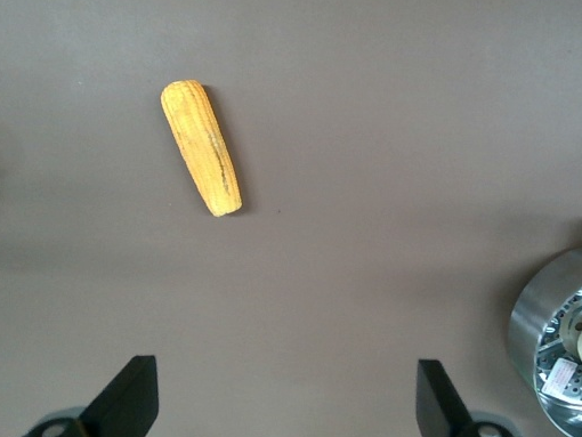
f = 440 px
Input: Camera-to-point at [57, 387] range? Give it in mm. Number only.
Output: 630
Input: Measure the straight-line distance from the point at [259, 77] to the point at [247, 409]. Give it in mm. Number only.
Output: 437
Input: Which one is more distant from the lens: the point at [376, 383] or the corn @ [201, 147]?
Output: point at [376, 383]
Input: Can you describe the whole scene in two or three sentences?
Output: A yellow cob of corn lies at a slant on a plain greyish surface, in the upper left part of the view. A round, shiny metal object with a perforated interior is partly cut off at the right edge. Two dark gripper fingers reach in from the bottom.
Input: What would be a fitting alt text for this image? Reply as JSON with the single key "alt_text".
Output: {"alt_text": "A yellow corn cob on a plain grey surface, with two dark gripper fingers at the bottom edge and a round metallic object at the right."}
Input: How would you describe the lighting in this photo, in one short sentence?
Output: The lighting is soft and somewhat dim, with faint shadows on the surface.
